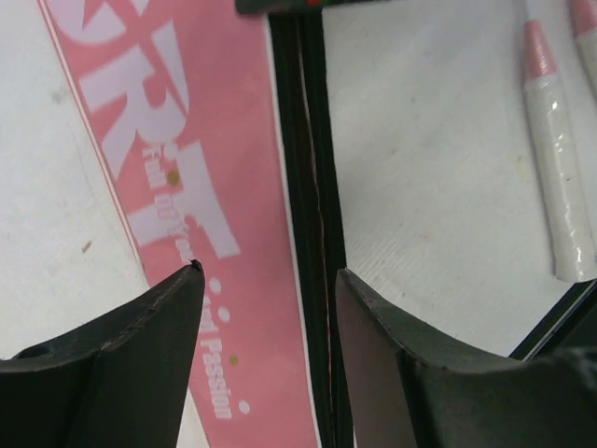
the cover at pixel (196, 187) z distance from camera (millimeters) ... 334
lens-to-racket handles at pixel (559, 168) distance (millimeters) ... 326
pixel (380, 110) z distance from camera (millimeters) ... 337
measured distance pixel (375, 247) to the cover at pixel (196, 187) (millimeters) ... 159
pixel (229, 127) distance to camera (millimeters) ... 328
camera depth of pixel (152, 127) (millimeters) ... 331
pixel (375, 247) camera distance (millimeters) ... 347
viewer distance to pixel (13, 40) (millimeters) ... 323
